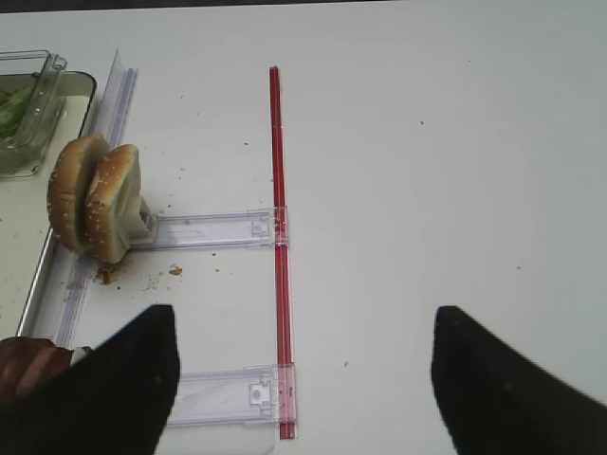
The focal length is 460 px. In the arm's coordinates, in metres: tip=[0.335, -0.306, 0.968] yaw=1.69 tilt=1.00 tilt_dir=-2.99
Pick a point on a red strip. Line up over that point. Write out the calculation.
Red strip: at (277, 238)
Spot straight below the gripper: below the image
Offset right in the image ≈ -0.034 m
Offset up in the image ≈ 0.173 m
Image right, in the arm's axes = (cos(yaw), sin(yaw)) = (cos(1.69), sin(1.69)) = (-0.119, 0.993)
Image up, in the arm's axes = (-sin(yaw), cos(yaw)) = (-0.993, -0.119)
Move = offset right × image right + offset up × image up = -0.034 × (-0.119, 0.993) + 0.173 × (-0.993, -0.119) = (-0.168, -0.054) m
Target = tip + move = (0.335, -0.306) + (-0.168, -0.054) = (0.167, -0.360) m
Distance to move = √((-0.168)² + (-0.054)²) = 0.176 m
Lined up already (within 0.02 m)? 0.176 ≥ 0.02, so no
